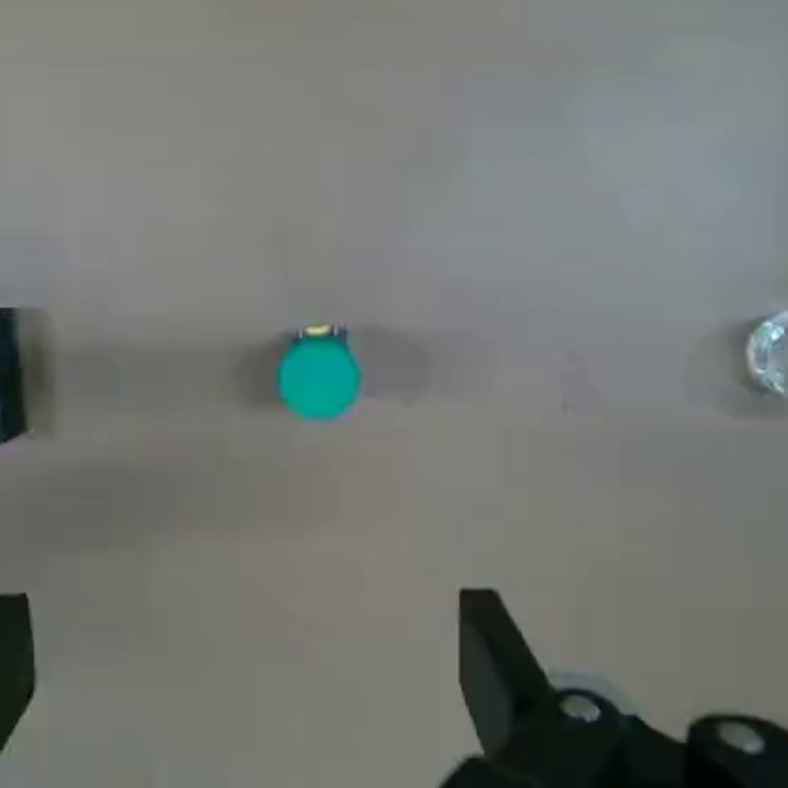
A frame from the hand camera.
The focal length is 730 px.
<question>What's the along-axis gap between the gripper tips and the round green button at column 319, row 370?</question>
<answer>For the fingertips to be even with the round green button at column 319, row 370, the arm must advance 7.4 inches.</answer>
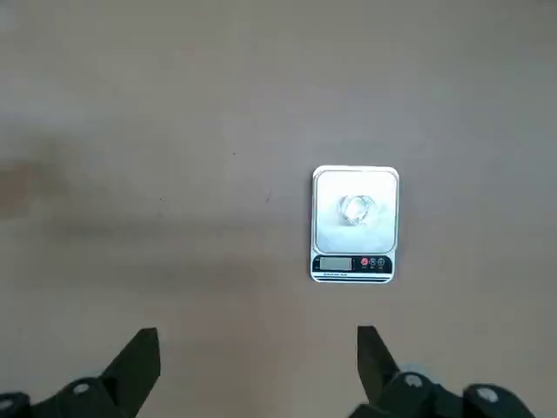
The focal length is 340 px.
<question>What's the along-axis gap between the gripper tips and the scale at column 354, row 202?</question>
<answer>For the fingertips to be even with the scale at column 354, row 202, the arm must advance 16.2 inches.</answer>
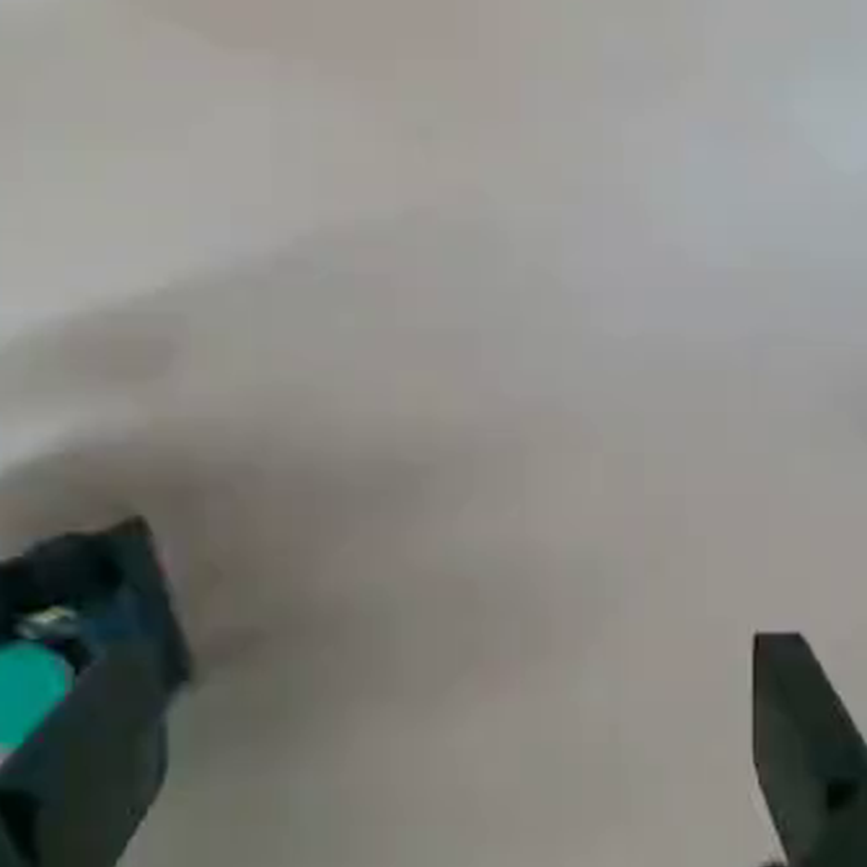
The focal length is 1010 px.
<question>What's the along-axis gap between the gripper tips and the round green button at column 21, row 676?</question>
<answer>For the fingertips to be even with the round green button at column 21, row 676, the arm must advance 8.1 inches.</answer>
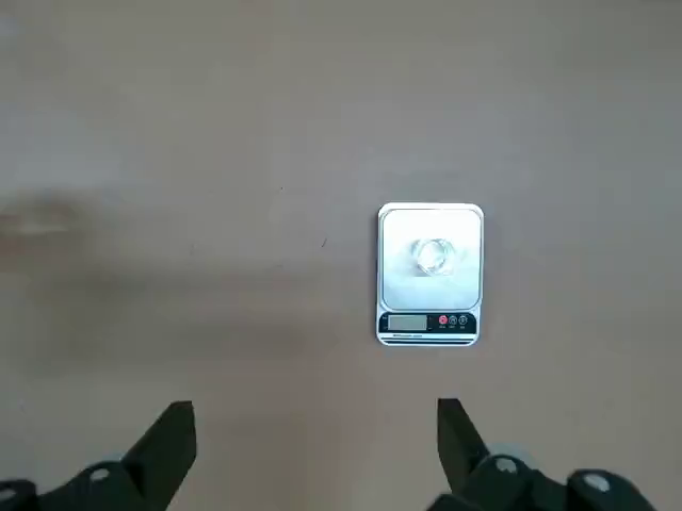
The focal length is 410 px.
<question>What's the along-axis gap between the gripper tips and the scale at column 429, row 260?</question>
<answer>For the fingertips to be even with the scale at column 429, row 260, the arm must advance 16.2 inches.</answer>
